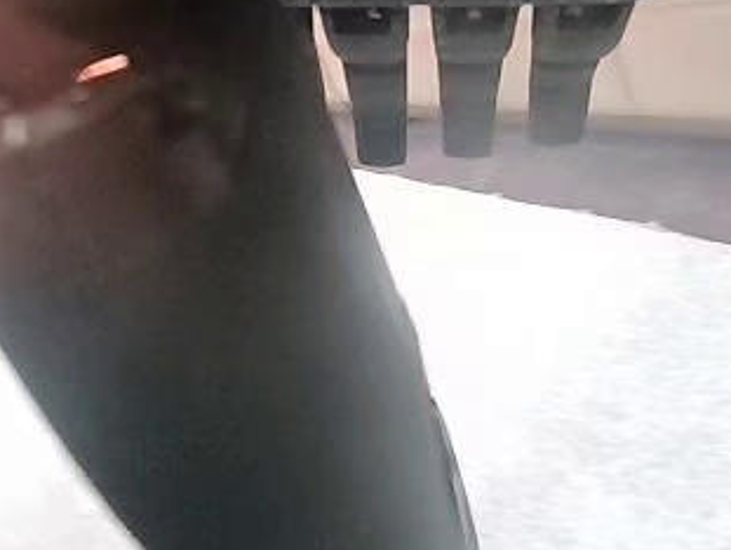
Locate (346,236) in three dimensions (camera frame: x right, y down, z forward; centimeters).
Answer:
(-0.2, -0.4, 7.1)

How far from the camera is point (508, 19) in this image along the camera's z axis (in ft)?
0.330

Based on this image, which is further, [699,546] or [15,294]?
[699,546]

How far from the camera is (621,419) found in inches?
25.47

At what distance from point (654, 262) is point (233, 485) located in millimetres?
799

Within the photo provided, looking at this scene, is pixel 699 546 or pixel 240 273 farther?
pixel 699 546

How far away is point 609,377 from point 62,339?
68.6cm

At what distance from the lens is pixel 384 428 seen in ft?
0.265

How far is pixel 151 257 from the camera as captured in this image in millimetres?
63

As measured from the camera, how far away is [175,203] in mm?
61

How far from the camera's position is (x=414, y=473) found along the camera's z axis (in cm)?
8.6

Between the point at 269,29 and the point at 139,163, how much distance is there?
0.016 m

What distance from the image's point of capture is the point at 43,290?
6.5 centimetres

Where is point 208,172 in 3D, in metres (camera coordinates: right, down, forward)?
(-0.014, -0.009, 0.061)

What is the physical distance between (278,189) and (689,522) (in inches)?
22.49

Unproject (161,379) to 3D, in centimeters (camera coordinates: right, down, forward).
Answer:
(-1.9, 1.0, 7.0)

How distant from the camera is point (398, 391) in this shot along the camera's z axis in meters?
0.082

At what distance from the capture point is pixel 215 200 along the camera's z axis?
62mm

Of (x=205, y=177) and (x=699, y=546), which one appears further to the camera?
(x=699, y=546)

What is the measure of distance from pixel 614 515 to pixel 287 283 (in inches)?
22.77
